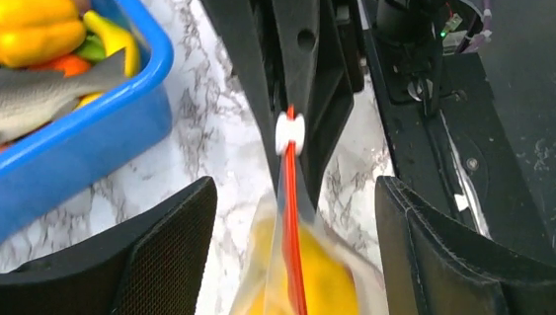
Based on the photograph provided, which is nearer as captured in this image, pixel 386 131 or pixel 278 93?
pixel 278 93

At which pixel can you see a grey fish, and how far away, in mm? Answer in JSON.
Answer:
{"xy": [2, 113], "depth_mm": 384}

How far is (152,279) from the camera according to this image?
0.10m

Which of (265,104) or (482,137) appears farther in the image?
(482,137)

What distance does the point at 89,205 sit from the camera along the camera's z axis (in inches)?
17.35

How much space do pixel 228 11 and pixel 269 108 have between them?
0.147ft

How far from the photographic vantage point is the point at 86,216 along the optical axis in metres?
0.44

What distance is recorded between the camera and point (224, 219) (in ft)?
1.39

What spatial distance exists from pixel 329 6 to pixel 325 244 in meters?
0.11

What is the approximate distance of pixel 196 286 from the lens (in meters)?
0.13

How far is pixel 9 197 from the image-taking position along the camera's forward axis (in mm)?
376

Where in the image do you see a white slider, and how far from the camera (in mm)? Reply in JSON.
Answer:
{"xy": [289, 130], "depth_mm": 184}

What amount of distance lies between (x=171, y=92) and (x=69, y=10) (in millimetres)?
126

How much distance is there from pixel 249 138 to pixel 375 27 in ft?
0.64

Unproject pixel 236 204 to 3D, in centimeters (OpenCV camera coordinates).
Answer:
(-3.9, 4.6, 42.7)

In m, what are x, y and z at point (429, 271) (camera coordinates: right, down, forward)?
(0.032, 0.024, 0.088)

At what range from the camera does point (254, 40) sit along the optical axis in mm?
184

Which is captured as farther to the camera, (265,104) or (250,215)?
(250,215)

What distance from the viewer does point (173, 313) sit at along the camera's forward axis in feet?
0.36
